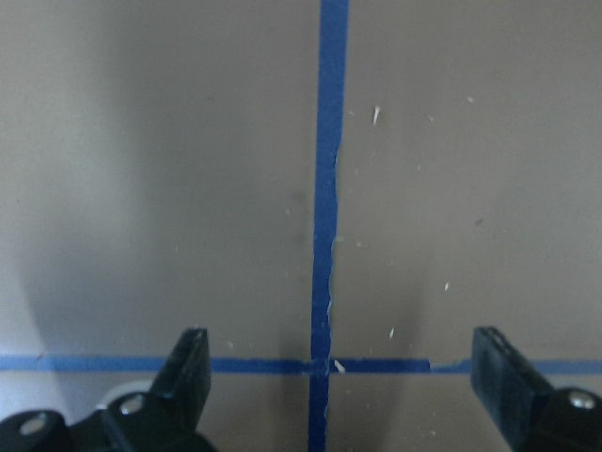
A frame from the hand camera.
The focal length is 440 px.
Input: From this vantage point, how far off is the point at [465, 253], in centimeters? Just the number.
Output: 19.7
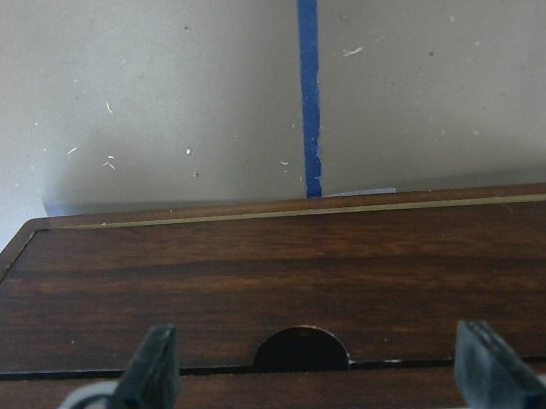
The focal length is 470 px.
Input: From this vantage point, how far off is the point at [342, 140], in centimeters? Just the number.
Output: 27.8
